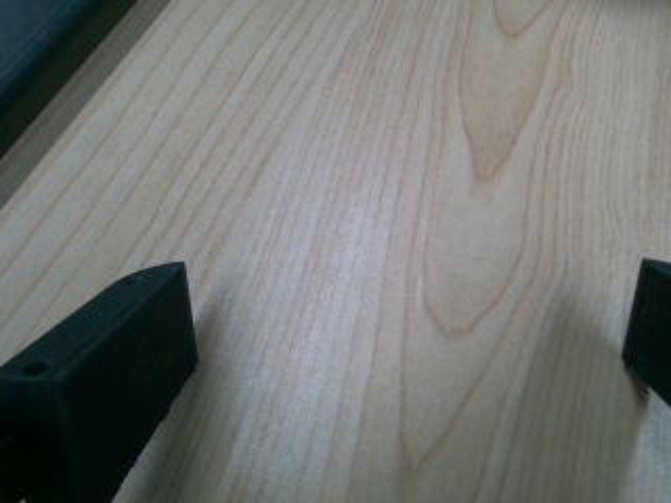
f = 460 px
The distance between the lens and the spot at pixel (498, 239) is 103 mm.
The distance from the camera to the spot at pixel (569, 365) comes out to 89 mm.
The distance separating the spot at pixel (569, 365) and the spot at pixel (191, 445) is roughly 75 mm.
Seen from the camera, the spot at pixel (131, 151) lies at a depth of 120 mm.
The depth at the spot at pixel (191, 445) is 87 mm.
